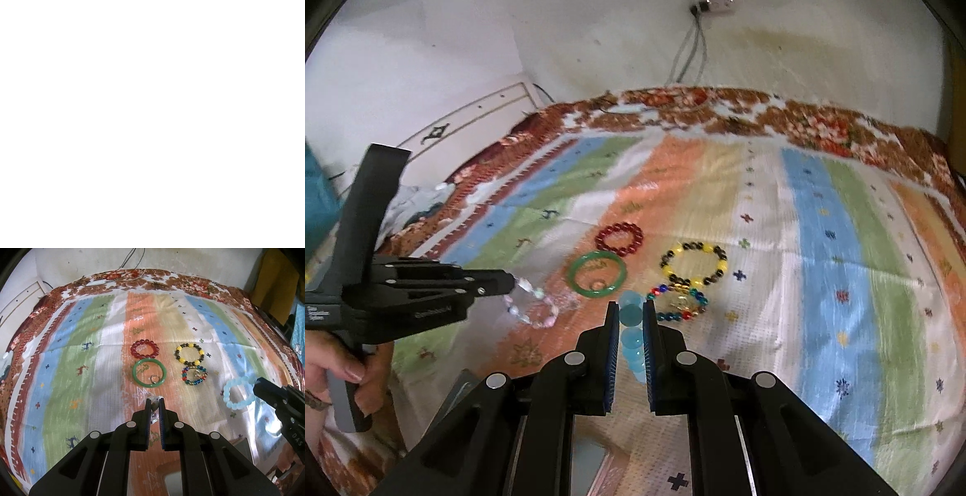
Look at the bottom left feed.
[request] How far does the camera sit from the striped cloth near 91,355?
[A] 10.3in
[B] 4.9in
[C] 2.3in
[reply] A
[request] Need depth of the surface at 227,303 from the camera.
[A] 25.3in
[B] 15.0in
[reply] A
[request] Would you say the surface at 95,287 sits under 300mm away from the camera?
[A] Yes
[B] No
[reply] B
